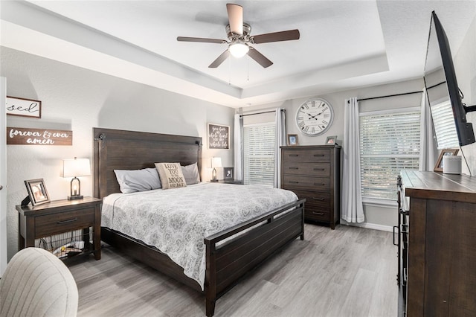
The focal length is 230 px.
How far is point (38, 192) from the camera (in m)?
2.602
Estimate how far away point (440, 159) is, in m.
2.342
